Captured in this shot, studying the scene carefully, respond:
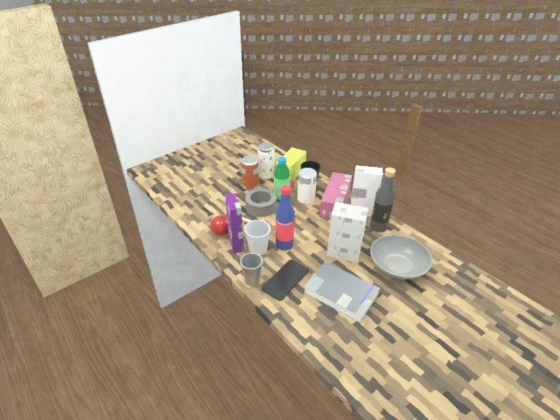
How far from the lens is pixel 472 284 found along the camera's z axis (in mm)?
1233

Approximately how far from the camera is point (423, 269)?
1249 mm

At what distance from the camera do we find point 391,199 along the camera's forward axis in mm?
1325

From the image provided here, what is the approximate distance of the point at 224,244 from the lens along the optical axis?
1349mm

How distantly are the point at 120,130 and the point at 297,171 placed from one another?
73.3 centimetres

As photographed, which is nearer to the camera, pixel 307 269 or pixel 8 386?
pixel 307 269

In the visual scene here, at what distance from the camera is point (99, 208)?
7.477ft

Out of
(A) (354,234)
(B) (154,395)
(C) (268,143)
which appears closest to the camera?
(A) (354,234)

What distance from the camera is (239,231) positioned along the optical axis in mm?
1263

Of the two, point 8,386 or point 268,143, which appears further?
point 8,386

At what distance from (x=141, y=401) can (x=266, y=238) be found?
1179 mm

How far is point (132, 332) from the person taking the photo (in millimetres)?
2156

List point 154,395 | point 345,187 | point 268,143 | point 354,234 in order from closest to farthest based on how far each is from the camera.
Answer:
point 354,234 < point 345,187 < point 268,143 < point 154,395

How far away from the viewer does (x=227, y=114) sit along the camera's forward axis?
1.920 metres

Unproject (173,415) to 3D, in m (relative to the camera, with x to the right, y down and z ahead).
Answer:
(-0.485, 0.937, 1.825)

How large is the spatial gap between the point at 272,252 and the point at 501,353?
672 millimetres

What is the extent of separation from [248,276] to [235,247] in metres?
0.153

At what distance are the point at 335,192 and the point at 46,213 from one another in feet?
5.155

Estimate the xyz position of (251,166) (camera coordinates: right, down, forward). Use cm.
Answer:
(-10.7, -16.2, 152.1)

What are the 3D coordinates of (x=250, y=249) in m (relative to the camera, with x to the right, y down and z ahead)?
(-0.095, 0.128, 1.305)

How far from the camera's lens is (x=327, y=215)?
144.9cm

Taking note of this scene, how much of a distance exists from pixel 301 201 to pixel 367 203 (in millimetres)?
237

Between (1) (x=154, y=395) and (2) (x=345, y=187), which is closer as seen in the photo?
(2) (x=345, y=187)
